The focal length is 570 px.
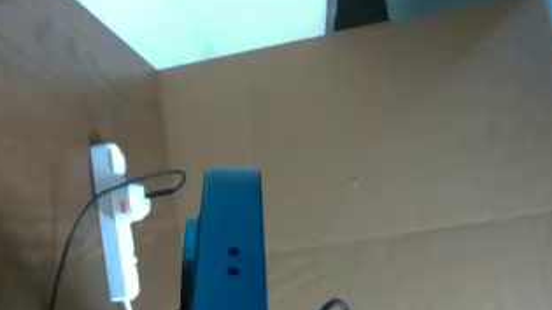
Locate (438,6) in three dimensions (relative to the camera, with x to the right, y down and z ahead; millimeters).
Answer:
(306, -283, 1118)

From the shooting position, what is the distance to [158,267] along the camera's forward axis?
0.950 meters

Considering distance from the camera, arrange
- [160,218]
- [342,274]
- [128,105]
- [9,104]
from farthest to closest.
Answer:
[342,274], [160,218], [128,105], [9,104]

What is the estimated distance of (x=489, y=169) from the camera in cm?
107.6

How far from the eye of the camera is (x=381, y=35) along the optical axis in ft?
3.690

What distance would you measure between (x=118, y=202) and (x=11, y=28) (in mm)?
251

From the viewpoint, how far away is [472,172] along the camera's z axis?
1.079m

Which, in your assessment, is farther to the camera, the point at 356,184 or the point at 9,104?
the point at 356,184

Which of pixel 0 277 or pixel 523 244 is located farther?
pixel 523 244

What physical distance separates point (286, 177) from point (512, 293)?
0.453 meters

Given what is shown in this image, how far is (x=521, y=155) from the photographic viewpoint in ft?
3.508

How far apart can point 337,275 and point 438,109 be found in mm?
365

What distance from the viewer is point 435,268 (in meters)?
1.074

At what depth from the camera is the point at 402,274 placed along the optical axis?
107.9cm

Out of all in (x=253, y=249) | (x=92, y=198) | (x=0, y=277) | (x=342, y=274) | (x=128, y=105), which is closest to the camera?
(x=253, y=249)

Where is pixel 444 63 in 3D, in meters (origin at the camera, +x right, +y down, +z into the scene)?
(0.311, -0.171, 1.102)

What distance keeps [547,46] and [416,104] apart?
0.250 m

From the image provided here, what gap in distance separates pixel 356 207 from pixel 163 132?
417mm

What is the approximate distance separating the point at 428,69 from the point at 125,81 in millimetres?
564

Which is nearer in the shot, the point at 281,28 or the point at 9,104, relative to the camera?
the point at 9,104

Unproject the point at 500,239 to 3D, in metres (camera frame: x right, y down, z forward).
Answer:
(0.399, 0.151, 1.064)

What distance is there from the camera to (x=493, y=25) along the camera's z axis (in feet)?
3.604

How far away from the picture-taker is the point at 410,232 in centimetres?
108.5
